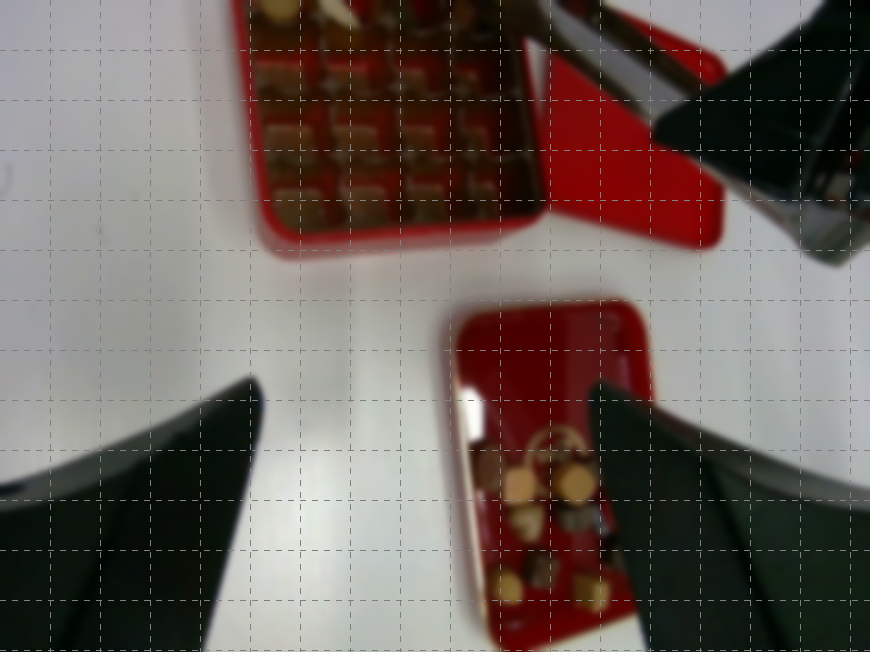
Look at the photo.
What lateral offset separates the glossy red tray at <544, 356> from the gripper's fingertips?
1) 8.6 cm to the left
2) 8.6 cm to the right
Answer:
2
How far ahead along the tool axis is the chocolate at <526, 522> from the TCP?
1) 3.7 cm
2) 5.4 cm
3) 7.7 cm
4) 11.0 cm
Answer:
2
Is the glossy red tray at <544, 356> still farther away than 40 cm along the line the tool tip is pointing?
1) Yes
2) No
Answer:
2
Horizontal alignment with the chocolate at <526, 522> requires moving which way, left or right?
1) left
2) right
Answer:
2
